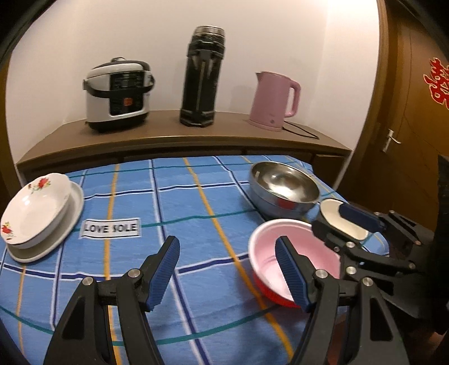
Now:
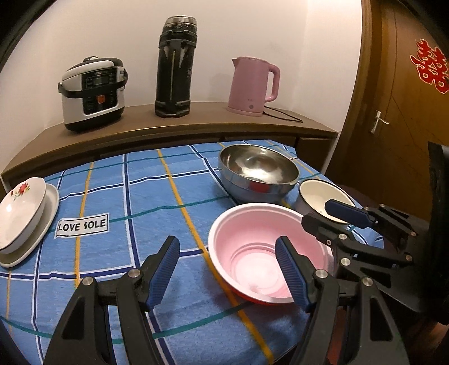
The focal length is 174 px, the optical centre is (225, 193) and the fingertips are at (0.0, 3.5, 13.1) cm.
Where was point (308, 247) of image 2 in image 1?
[327, 261]
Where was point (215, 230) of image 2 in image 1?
[255, 242]
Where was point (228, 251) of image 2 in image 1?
[259, 261]
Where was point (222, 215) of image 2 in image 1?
[259, 229]
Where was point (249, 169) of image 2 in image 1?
[275, 185]
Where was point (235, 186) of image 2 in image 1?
[264, 201]
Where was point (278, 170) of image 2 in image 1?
[301, 188]
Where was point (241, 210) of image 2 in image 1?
[274, 225]
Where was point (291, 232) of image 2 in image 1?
[313, 246]
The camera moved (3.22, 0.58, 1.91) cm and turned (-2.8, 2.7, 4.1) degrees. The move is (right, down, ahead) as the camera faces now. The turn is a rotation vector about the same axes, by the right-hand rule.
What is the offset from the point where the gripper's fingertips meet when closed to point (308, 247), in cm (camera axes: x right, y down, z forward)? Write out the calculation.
In image 1: (327, 261)
Lens distortion: too large to triangulate
Depth ≈ 16.3 cm
Right of the camera ≈ 8.8 cm
Down from the camera ≈ 5.7 cm
From the fingertips = (right, down, depth) - fingertips = (8.8, 5.7, 16.3) - (0.0, 3.5, 13.1) = (8.8, 2.2, 3.2) cm
Between the fingers? no
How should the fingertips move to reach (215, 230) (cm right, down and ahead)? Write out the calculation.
In image 1: (255, 242)
Lens distortion: small
With the camera's turn undone = (255, 242) rotated by (2.8, -2.7, -4.1) degrees = (249, 231)
Parallax in x = 249 - 215 = 34 px
Pixels from centre = 249 - 225 = 24 px
Depth = (focal length × move right - pixels from centre × move ahead) / parallax = (174 × 3.22 - 24 × 1.91) / 34 = (560.28 - 45.84) / 34 = 514.44 / 34 = 15.1 cm
Right of the camera = (x - centre x) × depth / focal length = (215 - 225) × 15.1 / 174 = -0.9 cm
Down from the camera = (y - centre y) × depth / focal length = (230 - 193) × 15.1 / 174 = 3.2 cm
From the fingertips = (right, down, depth) - fingertips = (-0.9, 3.2, 15.1) - (0.0, 3.5, 13.1) = (-0.9, -0.3, 2.0) cm
Between the fingers? no
